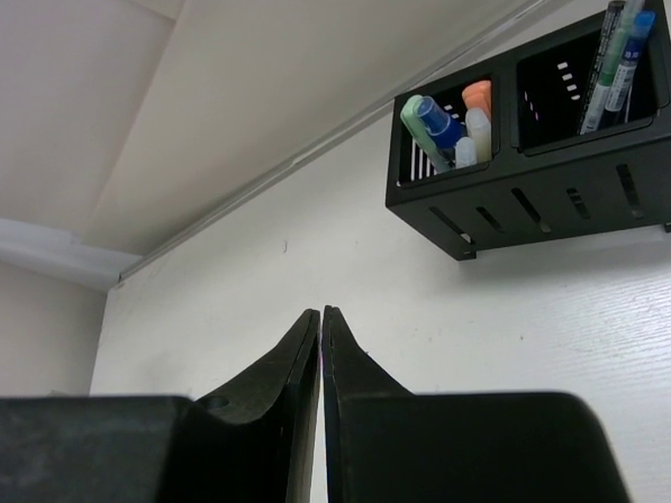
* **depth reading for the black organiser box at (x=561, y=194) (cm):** 29
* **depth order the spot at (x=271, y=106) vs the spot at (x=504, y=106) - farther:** spot at (x=271, y=106)
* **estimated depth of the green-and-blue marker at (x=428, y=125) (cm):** 33
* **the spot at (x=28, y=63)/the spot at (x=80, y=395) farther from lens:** spot at (x=80, y=395)
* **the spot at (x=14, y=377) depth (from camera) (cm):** 81
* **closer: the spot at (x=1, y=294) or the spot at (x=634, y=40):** spot at (x=634, y=40)
